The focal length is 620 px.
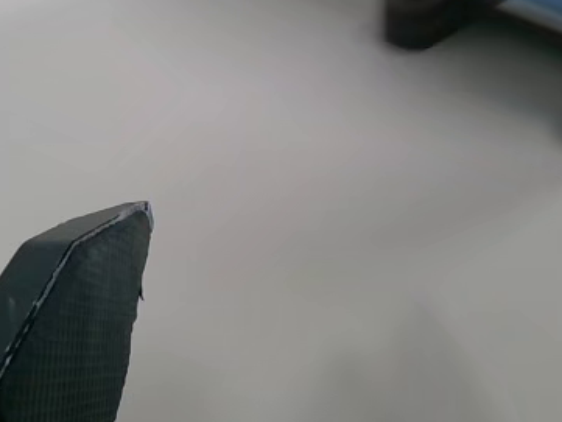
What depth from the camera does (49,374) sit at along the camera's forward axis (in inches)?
2.66

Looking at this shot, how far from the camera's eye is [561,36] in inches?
8.40

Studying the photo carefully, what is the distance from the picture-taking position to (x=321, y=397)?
13.1 centimetres

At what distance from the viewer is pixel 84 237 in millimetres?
78

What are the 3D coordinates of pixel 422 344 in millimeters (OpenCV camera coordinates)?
(32, 30, 141)

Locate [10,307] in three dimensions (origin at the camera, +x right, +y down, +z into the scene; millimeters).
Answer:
(-28, 10, 67)

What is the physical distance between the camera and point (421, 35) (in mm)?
231

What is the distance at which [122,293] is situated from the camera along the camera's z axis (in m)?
0.090

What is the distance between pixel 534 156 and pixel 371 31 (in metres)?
0.094

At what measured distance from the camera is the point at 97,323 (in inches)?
3.16

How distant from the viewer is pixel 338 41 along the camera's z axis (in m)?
0.247

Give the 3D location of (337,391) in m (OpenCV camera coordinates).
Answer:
(0.012, 0.038, 0.133)

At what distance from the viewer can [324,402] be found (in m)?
0.130
